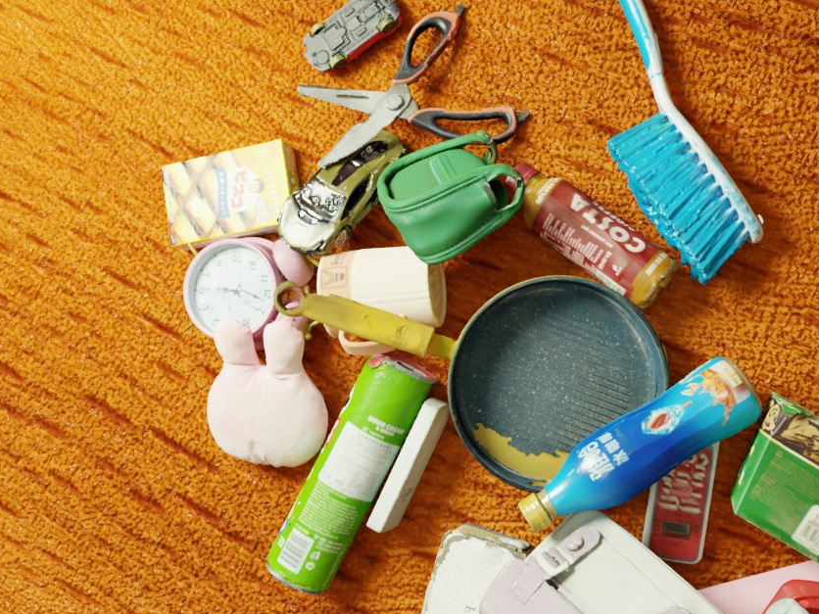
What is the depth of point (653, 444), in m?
0.731
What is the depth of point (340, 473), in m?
0.827
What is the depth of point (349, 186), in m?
0.849
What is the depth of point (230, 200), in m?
0.911
